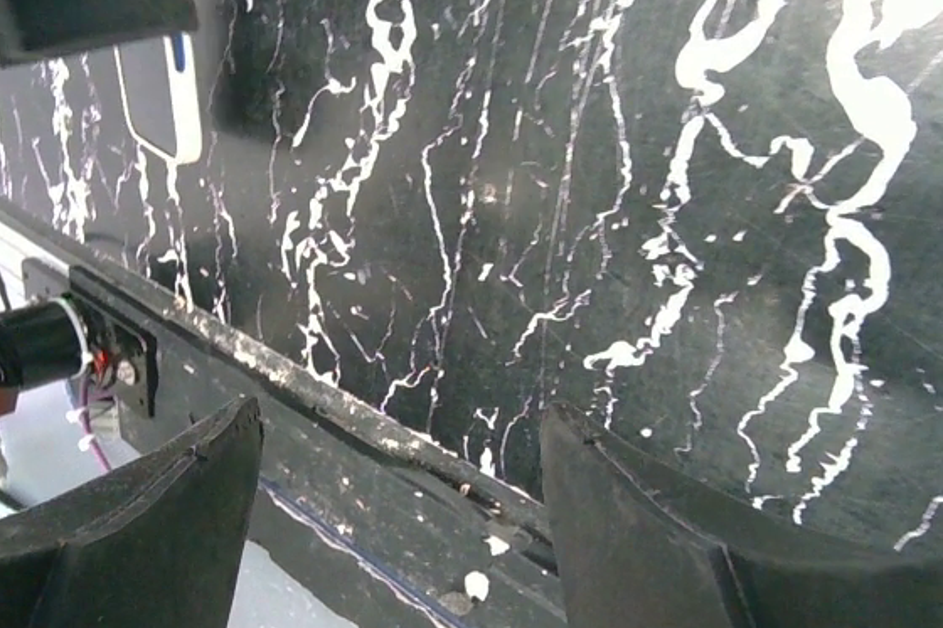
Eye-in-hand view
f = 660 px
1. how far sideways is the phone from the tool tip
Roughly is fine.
Roughly 12 cm left for the phone.
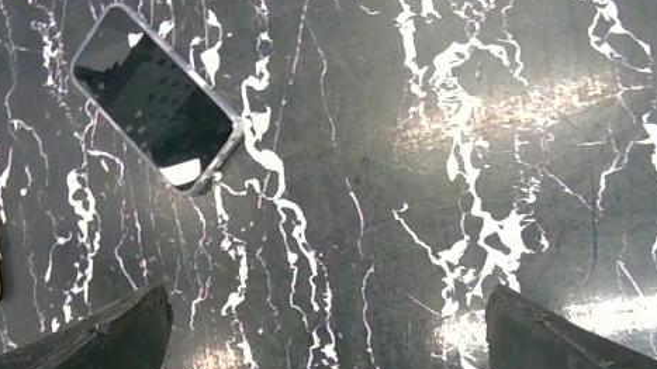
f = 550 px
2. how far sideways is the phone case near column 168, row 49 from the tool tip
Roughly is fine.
Roughly 12 cm left for the phone case near column 168, row 49.
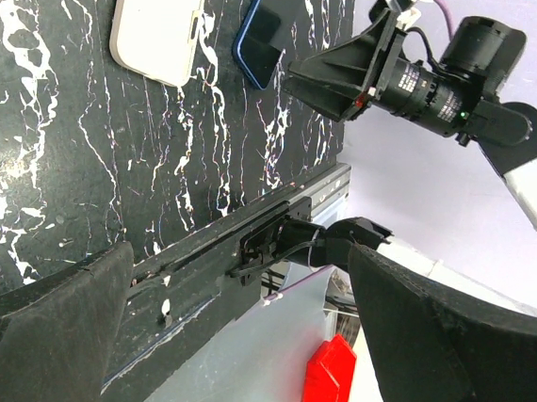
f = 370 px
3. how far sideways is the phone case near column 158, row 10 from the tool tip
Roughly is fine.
Roughly 7 cm left for the phone case near column 158, row 10.
